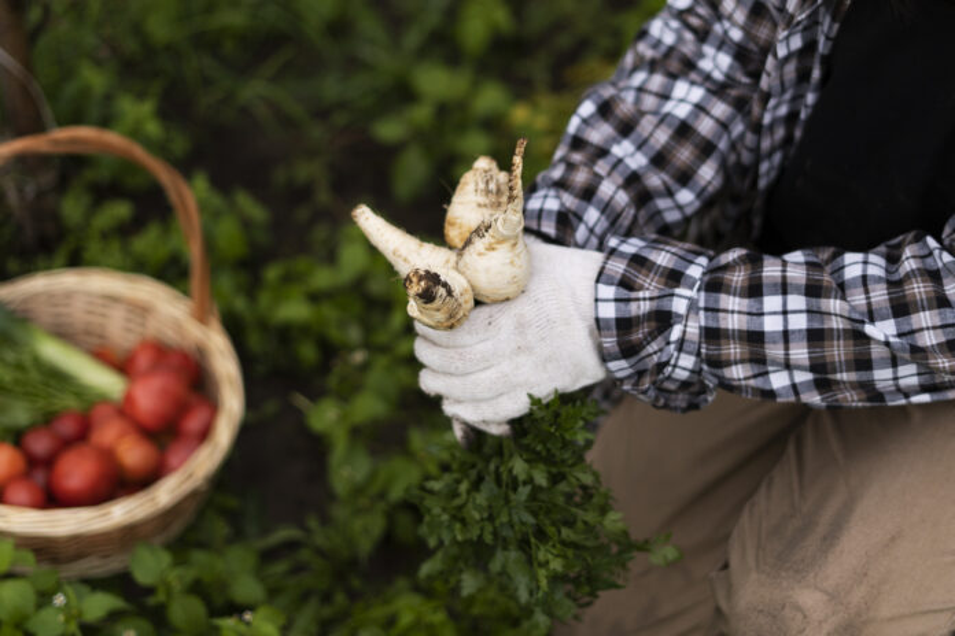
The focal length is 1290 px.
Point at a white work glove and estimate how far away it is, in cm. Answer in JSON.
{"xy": [517, 344], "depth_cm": 88.4}
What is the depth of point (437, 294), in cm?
82.1
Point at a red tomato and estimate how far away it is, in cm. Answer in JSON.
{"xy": [84, 476], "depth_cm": 115.6}
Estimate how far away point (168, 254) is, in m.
1.433
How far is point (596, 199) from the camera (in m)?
0.969
